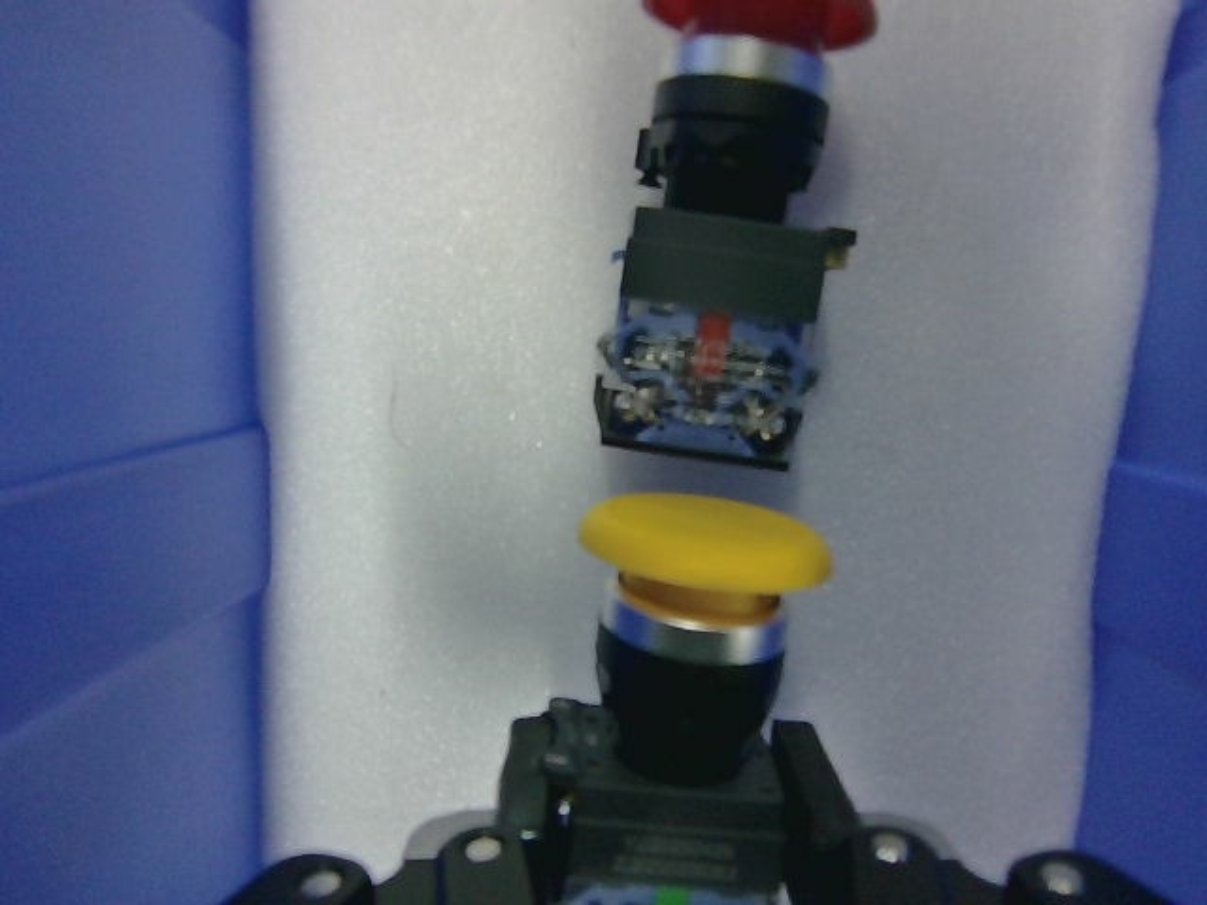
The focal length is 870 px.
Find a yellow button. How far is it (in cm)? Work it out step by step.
Pixel: (676, 538)
Opposite edges: (582, 527), (831, 558)
Span in the image = sqrt((831 - 582)**2 + (558 - 527)**2) = 251 px
Actual span ~ 3.9 cm
Depth = focal length * actual span / span in the image = 870 * 3.9 / 251 = 13.5 cm
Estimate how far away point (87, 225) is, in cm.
12.3
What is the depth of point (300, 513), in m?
0.178
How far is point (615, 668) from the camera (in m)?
0.134
